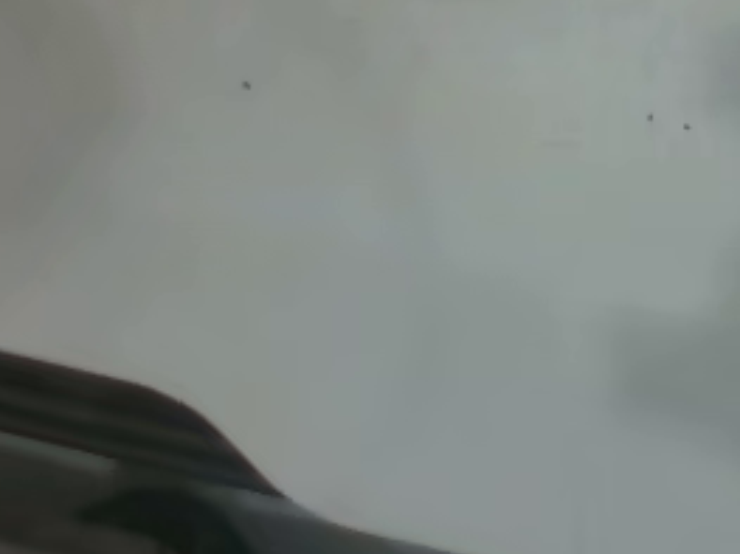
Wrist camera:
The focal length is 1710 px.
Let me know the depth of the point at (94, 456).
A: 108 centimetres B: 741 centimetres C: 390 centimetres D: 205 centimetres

A: 108 centimetres

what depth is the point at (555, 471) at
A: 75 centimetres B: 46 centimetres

B: 46 centimetres

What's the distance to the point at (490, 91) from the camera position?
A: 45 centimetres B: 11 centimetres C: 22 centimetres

A: 45 centimetres

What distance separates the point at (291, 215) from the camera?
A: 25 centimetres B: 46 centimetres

B: 46 centimetres

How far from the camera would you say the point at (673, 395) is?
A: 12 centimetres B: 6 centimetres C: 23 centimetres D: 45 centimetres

D: 45 centimetres

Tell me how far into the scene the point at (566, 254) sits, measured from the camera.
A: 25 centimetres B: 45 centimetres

B: 45 centimetres

